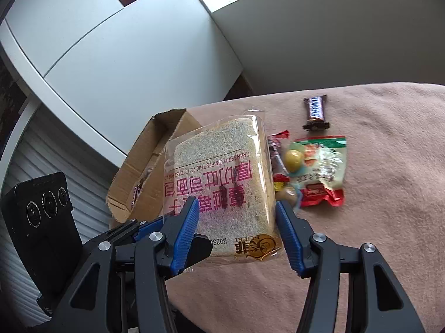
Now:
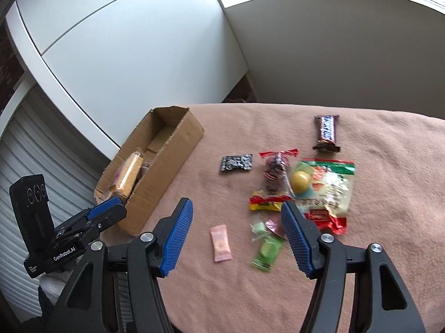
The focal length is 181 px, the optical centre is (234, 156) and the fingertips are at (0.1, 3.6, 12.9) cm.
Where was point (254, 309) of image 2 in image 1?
[260, 292]
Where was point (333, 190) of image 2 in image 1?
[326, 164]
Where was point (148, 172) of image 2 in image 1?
[153, 172]
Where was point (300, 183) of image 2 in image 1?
[292, 161]
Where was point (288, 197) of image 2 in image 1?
[282, 175]
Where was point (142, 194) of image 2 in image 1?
[150, 192]
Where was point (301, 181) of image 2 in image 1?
[293, 158]
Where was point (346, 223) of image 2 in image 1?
[343, 195]
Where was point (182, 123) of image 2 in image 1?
[181, 123]
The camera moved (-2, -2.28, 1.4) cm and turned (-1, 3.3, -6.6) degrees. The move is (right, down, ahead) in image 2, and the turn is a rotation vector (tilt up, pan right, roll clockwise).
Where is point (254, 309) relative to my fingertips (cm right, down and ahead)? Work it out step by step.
Match in image 1: (260, 292)
Lens distortion: too large to triangulate
Estimated depth ≈ 14.8 cm
Right of the camera ≈ 2.2 cm
Down from the camera ≈ 17.5 cm
From the fingertips = (right, down, depth) − fingertips = (2.2, 17.5, 14.8) − (0.1, 3.6, 12.9) = (2.1, 13.9, 1.9) cm
Between the fingers? no
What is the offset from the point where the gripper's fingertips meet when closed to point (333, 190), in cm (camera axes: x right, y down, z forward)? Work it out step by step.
Match in image 1: (326, 164)
Lens distortion: too large to triangulate
Estimated depth ≈ 18.7 cm
Right of the camera ≈ 11.6 cm
Down from the camera ≈ 4.1 cm
From the fingertips = (right, down, depth) − fingertips = (11.6, 4.1, 18.7) − (0.1, 3.6, 12.9) = (11.5, 0.5, 5.8) cm
Between the fingers? no
